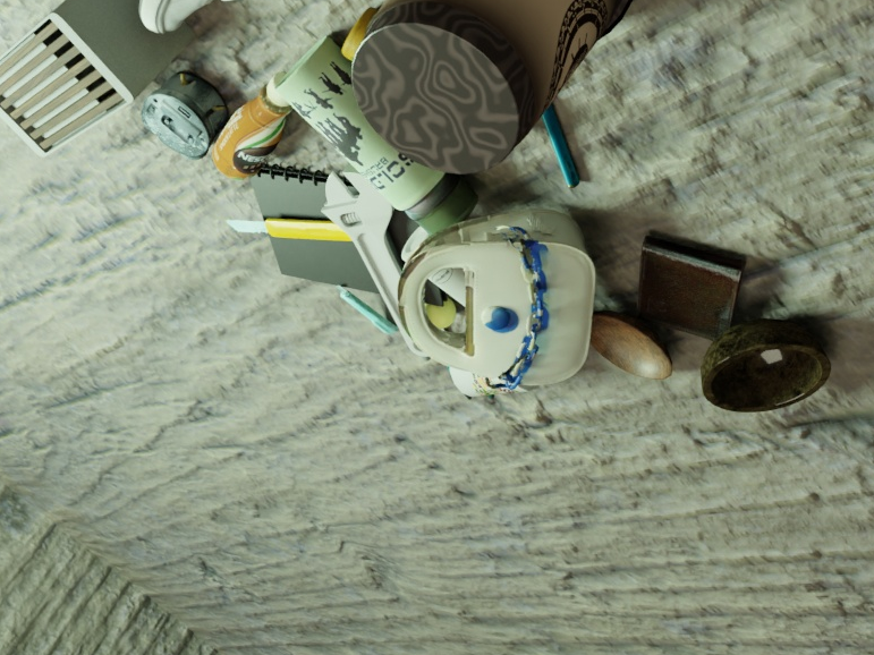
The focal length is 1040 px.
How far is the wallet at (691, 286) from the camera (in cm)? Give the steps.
Edges: (639, 271), (738, 296)
True size across the view ≈ 10.2 cm
Size in the image = √((738 − 639)² + (296 − 271)²) = 102 px
Distance = focal length × true size ÷ size in the image = 1040 × 10.2 ÷ 102 = 104.0 cm
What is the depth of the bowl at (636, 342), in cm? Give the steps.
Edges: (592, 315), (671, 374)
True size across the view ≈ 10.7 cm
Size in the image = √((671 − 592)² + (374 − 315)²) = 99 px
Distance = focal length × true size ÷ size in the image = 1040 × 10.7 ÷ 99 = 112.4 cm
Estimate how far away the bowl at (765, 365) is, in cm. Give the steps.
Edges: (701, 366), (831, 366)
True size across the view ≈ 12.9 cm
Size in the image = 831 − 701 = 130 px
Distance = focal length × true size ÷ size in the image = 1040 × 12.9 ÷ 130 = 103.2 cm
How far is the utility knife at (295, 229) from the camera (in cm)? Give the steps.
Edges: (228, 224), (344, 231)
True size across the view ≈ 13.7 cm
Size in the image = √((344 − 228)² + (231 − 224)²) = 116 px
Distance = focal length × true size ÷ size in the image = 1040 × 13.7 ÷ 116 = 122.8 cm
